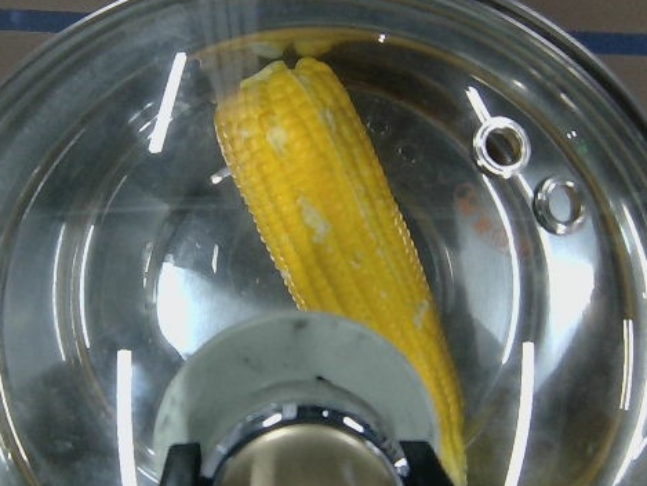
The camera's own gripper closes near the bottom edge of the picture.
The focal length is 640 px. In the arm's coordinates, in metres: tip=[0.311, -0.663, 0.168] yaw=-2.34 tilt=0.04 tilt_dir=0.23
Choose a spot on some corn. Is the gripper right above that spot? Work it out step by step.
Corn: at (295, 142)
Spot straight below the gripper: (298, 477)
Offset right in the picture ≈ 0.003 m
Offset up in the picture ≈ 0.086 m
Picture right, in the arm's axes = (cos(yaw), sin(yaw)) = (cos(-2.34), sin(-2.34)) = (-0.696, -0.718)
Picture up, in the arm's axes = (-sin(yaw), cos(yaw)) = (0.718, -0.696)
Move = offset right × picture right + offset up × picture up = 0.003 × (-0.696, -0.718) + 0.086 × (0.718, -0.696) = (0.060, -0.062) m
New position = tip + move = (0.311, -0.663) + (0.060, -0.062) = (0.371, -0.725) m
Distance to move = √(0.060² + (-0.062)²) = 0.086 m
Lined up (within 0.02 m)? 0.086 ≥ 0.02, so no
